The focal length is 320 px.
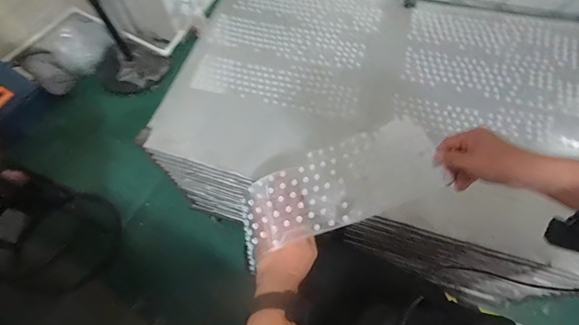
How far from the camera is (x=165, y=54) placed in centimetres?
149.3

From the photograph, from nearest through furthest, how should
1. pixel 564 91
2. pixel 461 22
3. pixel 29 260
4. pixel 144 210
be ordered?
1. pixel 564 91
2. pixel 461 22
3. pixel 29 260
4. pixel 144 210

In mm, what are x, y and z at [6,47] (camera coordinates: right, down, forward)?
(-1187, -485, 1321)

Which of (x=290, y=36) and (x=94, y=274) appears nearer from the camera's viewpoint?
(x=290, y=36)

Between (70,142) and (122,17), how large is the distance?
0.625 m

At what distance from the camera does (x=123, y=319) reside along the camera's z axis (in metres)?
1.004

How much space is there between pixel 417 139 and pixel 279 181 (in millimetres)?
221

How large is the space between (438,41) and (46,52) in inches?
63.82

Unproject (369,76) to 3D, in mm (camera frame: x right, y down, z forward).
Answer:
(191, -206, 769)

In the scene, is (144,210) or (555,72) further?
(144,210)

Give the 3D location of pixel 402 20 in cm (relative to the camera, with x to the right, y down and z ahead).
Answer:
(30.0, -37.9, 85.3)

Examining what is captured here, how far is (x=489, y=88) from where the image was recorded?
73.9cm

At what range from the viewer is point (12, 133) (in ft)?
4.362

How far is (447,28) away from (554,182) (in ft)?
1.855

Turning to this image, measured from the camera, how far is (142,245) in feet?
3.773

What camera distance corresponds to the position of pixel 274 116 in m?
0.765

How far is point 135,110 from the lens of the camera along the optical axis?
4.665 feet

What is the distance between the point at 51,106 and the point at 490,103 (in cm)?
166.6

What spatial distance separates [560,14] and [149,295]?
1.392 metres

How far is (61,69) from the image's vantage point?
4.756ft

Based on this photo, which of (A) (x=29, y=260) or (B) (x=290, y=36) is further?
(A) (x=29, y=260)

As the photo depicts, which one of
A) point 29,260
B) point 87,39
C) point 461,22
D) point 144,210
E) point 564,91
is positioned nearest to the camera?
point 564,91

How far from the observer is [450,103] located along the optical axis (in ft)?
2.396
